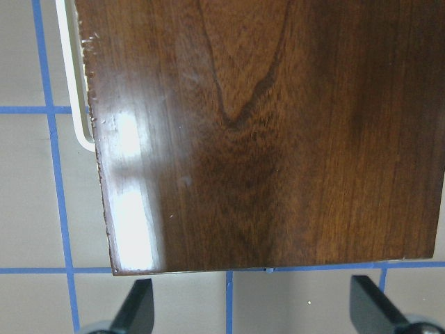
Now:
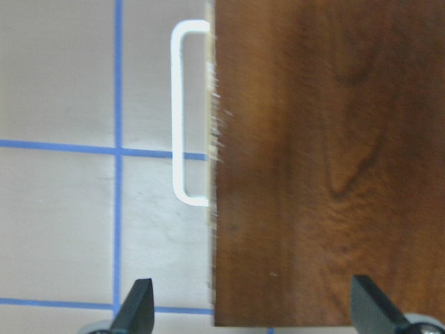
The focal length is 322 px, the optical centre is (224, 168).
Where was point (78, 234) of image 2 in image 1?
[22, 198]
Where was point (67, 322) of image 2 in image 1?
[24, 287]
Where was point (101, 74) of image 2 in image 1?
[22, 27]
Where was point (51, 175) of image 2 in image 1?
out of view
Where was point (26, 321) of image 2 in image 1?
out of view
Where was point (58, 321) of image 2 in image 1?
[15, 287]
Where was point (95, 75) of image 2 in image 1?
[15, 29]
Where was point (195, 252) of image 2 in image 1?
hidden
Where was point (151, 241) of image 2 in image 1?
[96, 202]
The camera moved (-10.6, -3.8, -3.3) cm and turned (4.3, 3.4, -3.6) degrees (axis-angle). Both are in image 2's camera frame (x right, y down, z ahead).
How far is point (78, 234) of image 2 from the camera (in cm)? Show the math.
Match in image 1: (22, 198)
Lens distortion: small
Corrected for the turn = (22, 198) rotated by (-4.3, -3.4, 3.6) degrees = (-10, 210)
Disparity in x = -10 - 78 = -88 px
Pixels from centre = -10 - 224 = -234 px
Depth = (focal length * move right - pixels from centre * move ahead) / disparity = (322 * (-10.6) - (-234) * (-3.3)) / (-88) = (-3413.2 - 772.2) / (-88) = -4185.4 / (-88) = 47.6 cm
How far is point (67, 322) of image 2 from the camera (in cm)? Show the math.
Match in image 1: (24, 287)
Lens distortion: small
Corrected for the turn = (24, 287) rotated by (-4.3, -3.4, 3.6) degrees = (-19, 306)
Disparity in x = -19 - 67 = -86 px
Pixels from centre = -19 - 224 = -243 px
Depth = (focal length * move right - pixels from centre * move ahead) / disparity = (322 * (-10.6) - (-243) * (-3.3)) / (-86) = (-3413.2 - 801.9) / (-86) = -4215.1 / (-86) = 49.0 cm
